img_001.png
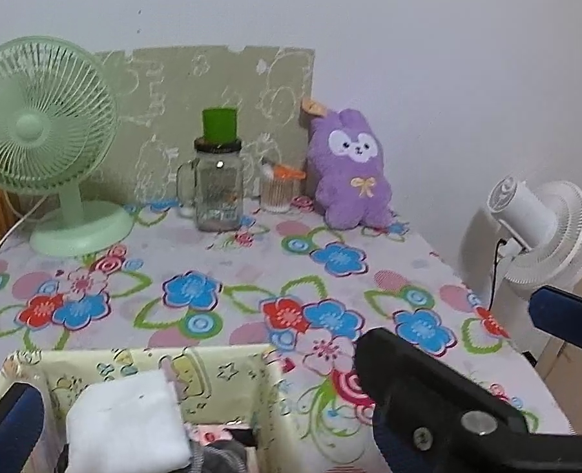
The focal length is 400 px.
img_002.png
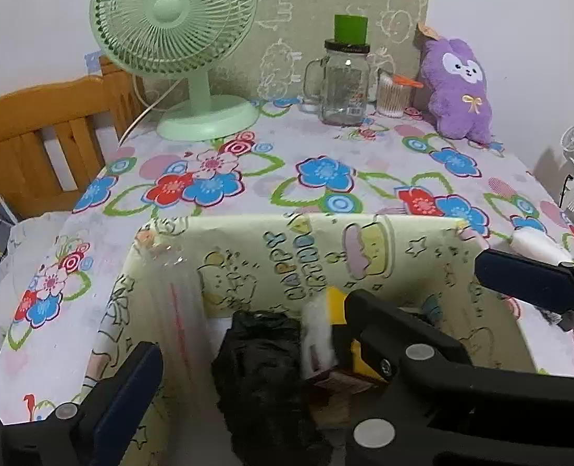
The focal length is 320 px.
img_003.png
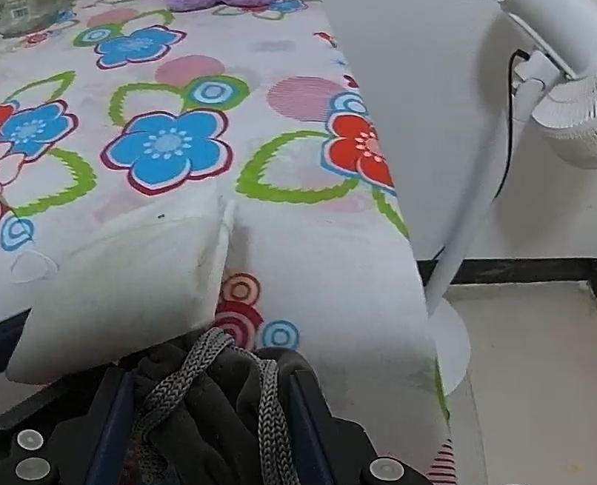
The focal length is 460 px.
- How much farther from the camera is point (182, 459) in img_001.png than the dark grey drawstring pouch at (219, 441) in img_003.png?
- 7.3 cm
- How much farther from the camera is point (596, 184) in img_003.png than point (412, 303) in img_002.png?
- 67.7 cm
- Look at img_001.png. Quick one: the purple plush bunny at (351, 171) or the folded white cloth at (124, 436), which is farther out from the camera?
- The purple plush bunny
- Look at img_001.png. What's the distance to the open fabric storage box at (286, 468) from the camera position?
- 19.6 cm
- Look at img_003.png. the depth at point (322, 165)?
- 25.4 cm
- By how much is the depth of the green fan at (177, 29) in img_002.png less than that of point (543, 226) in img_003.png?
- 67.5 cm
